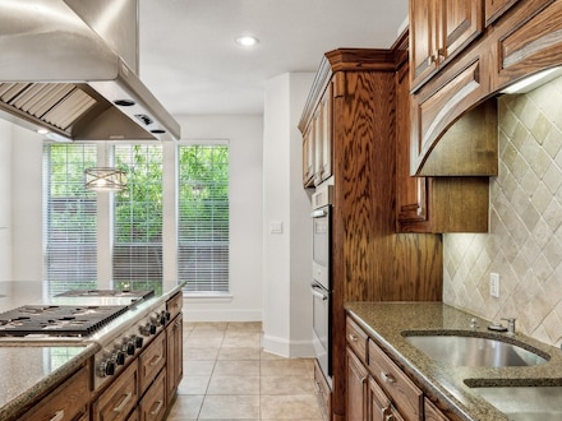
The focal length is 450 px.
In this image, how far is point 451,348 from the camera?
1.93 m

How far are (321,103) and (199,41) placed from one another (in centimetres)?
137

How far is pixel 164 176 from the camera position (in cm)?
614

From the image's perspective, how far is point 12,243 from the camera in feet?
19.5

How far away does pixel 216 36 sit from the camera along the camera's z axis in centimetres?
382

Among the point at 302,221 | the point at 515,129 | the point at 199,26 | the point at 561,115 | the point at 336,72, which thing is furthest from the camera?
the point at 302,221

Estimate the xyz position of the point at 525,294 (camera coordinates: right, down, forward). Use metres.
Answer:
(0.96, 0.33, 1.83)

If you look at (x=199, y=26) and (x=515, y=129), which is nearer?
(x=515, y=129)

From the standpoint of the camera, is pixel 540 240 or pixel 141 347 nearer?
pixel 540 240

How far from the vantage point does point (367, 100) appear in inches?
105

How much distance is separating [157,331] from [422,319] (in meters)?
1.46

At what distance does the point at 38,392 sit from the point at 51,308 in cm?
110

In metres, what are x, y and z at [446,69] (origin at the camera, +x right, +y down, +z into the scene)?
(0.56, -0.48, 1.61)

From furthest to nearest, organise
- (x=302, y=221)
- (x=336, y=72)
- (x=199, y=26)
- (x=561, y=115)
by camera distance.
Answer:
(x=302, y=221) → (x=199, y=26) → (x=336, y=72) → (x=561, y=115)

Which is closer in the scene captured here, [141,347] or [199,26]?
[141,347]

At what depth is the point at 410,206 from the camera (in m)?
2.39

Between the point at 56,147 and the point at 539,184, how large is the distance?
5.96 meters

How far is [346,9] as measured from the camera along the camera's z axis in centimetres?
343

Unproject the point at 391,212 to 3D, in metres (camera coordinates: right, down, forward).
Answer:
(0.63, 0.01, 2.65)

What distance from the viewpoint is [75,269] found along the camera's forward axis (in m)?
6.08

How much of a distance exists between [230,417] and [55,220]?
4296 mm

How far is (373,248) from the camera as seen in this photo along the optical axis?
2.63 m

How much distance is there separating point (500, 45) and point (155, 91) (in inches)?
178
